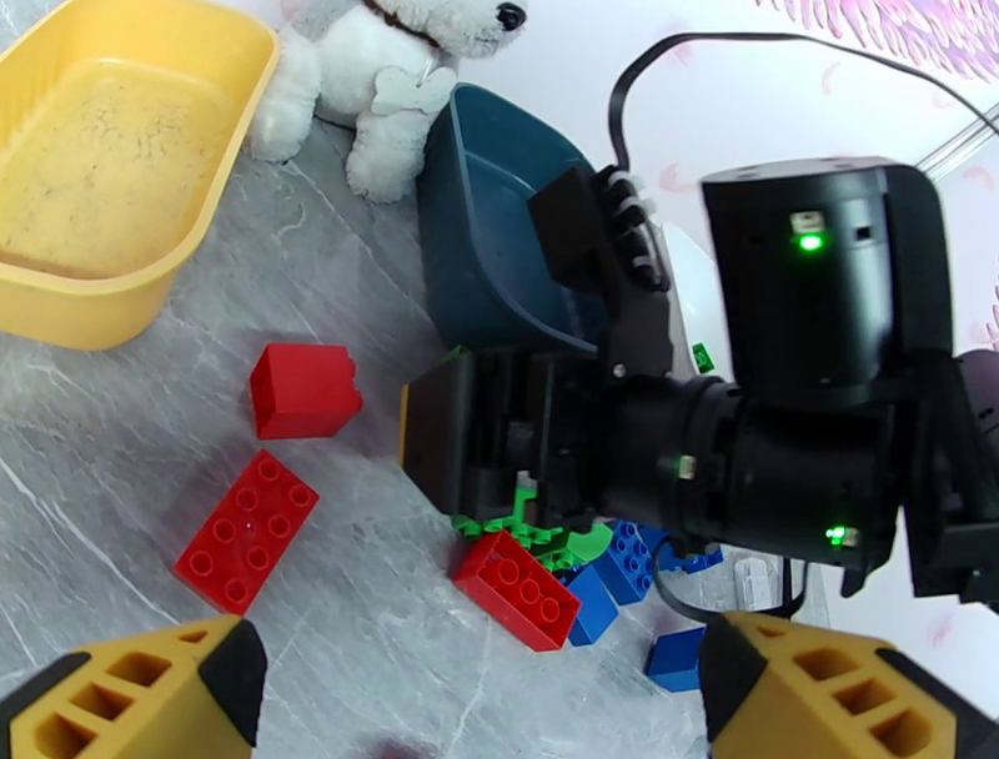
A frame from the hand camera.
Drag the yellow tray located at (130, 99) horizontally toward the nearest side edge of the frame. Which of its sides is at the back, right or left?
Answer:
right
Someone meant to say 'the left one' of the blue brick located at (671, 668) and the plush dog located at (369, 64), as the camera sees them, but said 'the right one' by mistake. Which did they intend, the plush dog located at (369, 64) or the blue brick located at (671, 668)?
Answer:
the plush dog
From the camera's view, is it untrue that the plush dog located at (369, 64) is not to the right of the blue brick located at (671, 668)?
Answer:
no
